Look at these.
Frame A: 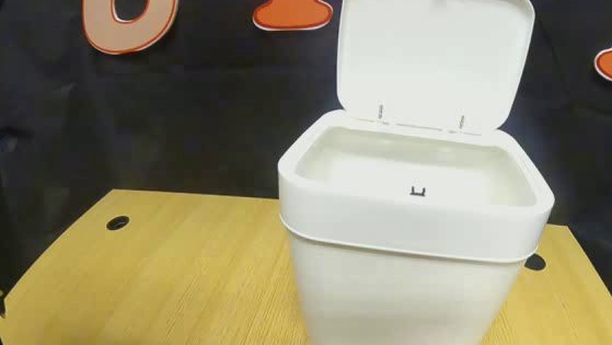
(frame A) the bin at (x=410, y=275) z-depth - 22.3 centimeters
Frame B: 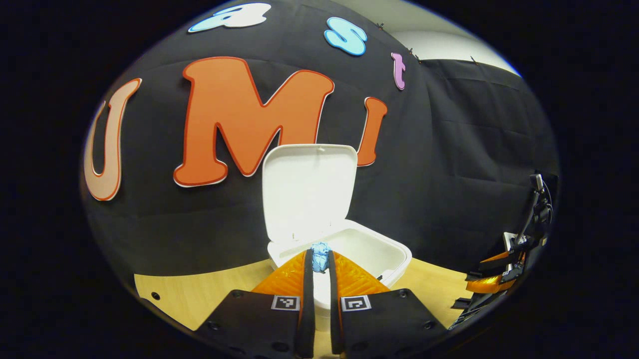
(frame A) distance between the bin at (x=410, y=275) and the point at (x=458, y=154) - 18.8 centimeters
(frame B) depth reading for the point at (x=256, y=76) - 24.2 centimeters
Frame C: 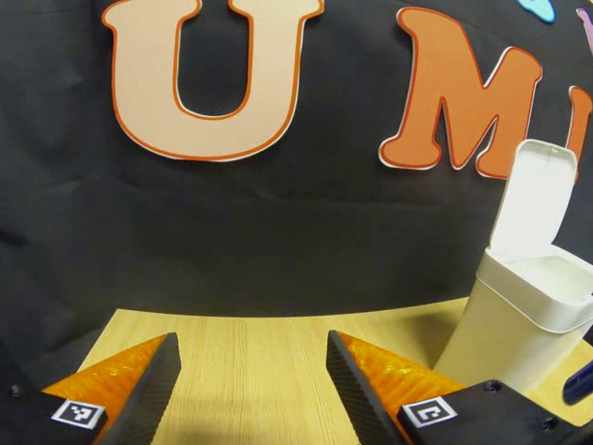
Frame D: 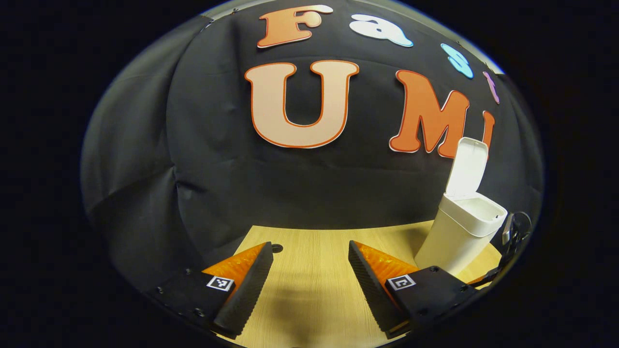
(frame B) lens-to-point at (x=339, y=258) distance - 12.0 centimeters
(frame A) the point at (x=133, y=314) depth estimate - 42.4 centimeters
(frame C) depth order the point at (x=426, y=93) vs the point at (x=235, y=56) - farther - The point at (x=426, y=93)
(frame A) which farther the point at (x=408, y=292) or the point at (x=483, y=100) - The point at (x=483, y=100)
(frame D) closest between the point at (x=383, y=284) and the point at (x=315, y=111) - The point at (x=383, y=284)
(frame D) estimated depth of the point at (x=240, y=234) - 54.9 centimeters
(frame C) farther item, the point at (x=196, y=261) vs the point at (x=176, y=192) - The point at (x=196, y=261)
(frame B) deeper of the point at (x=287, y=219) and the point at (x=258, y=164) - The point at (x=258, y=164)
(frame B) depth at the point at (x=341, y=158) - 30.0 centimeters
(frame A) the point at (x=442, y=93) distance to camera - 33.9 centimeters
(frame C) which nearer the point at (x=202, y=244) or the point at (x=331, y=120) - The point at (x=331, y=120)
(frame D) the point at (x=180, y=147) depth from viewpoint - 33.3 centimeters
